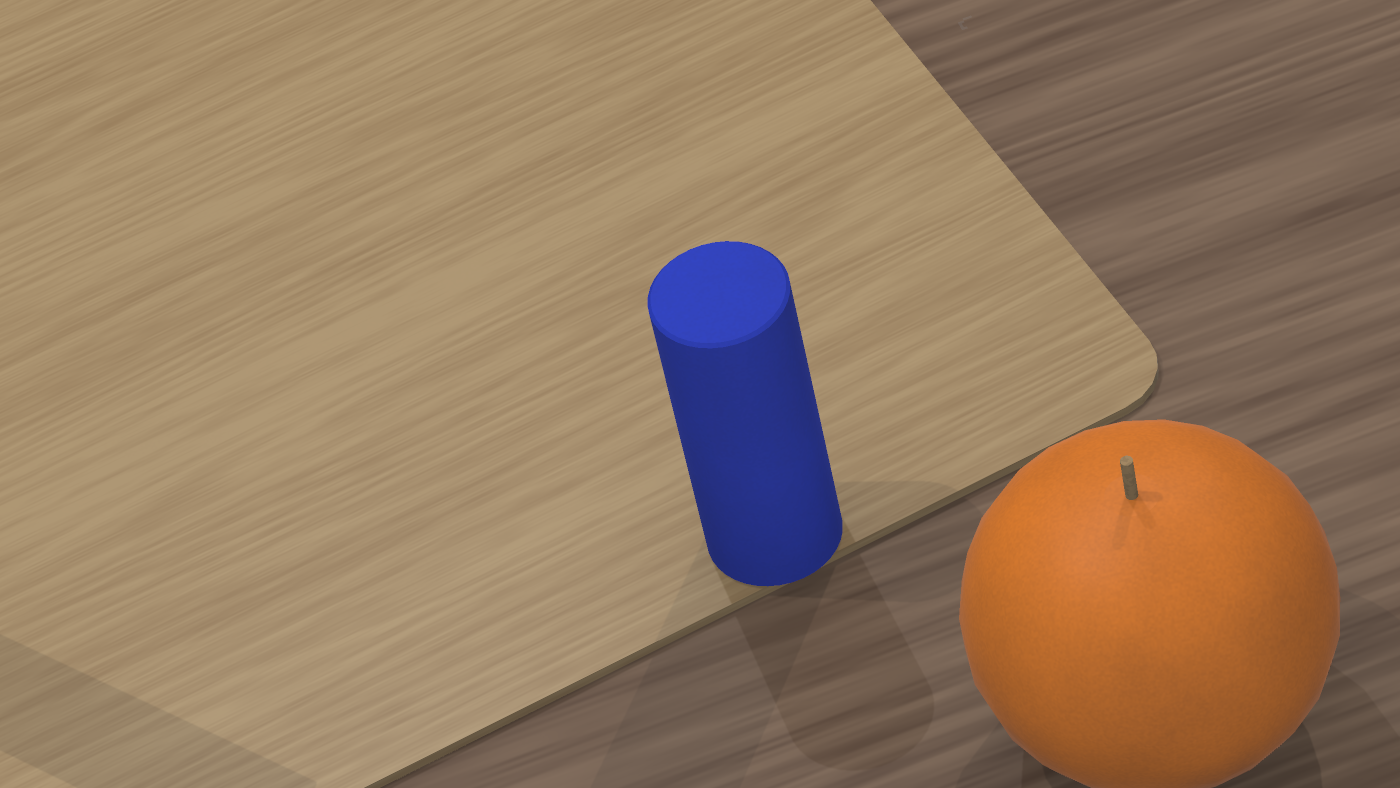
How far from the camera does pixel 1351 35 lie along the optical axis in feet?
3.99

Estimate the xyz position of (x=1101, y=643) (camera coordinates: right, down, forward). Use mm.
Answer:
(76, 47, 1037)

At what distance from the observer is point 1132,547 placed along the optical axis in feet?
3.41

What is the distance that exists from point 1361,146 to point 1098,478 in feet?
0.56

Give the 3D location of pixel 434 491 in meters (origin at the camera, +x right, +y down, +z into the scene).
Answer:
(-0.057, 0.021, 1.166)

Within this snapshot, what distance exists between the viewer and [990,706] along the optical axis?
1.07 meters

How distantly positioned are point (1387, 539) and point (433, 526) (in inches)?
7.95

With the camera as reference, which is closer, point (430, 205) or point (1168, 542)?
point (1168, 542)

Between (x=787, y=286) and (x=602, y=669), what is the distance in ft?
0.32

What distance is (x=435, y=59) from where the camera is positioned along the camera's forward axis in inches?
49.39

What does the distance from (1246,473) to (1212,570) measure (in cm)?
2.5

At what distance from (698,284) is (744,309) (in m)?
0.01

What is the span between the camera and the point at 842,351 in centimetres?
117.4

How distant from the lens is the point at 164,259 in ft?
4.02

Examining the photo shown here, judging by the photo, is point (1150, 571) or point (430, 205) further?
point (430, 205)

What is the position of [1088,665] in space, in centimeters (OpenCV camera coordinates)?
(7.4, 5.2, 103.9)

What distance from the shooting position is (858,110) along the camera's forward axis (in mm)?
1221

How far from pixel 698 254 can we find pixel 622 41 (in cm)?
16.4

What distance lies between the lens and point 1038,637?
104.3cm

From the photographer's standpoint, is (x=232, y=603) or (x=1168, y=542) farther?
(x=232, y=603)

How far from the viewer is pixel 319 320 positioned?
3.954 ft
